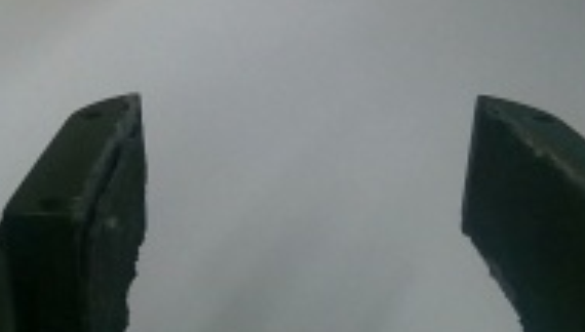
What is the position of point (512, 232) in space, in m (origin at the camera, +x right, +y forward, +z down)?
(0.029, 0.091, 0.008)

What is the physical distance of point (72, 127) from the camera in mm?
90

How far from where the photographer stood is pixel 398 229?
0.213 metres

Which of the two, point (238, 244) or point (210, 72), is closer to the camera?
point (238, 244)

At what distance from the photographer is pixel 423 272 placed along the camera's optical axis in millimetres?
207

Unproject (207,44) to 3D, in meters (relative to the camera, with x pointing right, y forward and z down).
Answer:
(-0.031, 0.240, -0.045)

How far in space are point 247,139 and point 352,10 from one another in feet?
0.244

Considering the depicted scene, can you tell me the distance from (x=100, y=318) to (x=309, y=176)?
145 mm

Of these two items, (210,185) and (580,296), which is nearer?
(580,296)

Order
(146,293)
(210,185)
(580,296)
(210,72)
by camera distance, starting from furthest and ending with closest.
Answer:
1. (210,72)
2. (210,185)
3. (146,293)
4. (580,296)

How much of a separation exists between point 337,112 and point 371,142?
0.016 metres

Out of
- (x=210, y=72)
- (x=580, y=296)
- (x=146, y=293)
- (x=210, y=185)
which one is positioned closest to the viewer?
(x=580, y=296)

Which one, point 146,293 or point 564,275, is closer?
point 564,275

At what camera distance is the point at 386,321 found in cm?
19.8

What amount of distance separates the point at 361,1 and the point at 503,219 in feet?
0.604

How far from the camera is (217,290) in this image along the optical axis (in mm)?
195

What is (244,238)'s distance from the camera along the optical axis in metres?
0.204

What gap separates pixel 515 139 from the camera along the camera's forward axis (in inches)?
3.55

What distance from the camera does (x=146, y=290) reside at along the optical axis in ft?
0.629

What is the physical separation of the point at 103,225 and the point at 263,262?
0.416 ft

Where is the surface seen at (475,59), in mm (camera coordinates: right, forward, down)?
(69, 254, -41)

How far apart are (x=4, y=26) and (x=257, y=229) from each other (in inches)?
4.69

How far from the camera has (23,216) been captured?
0.070 metres
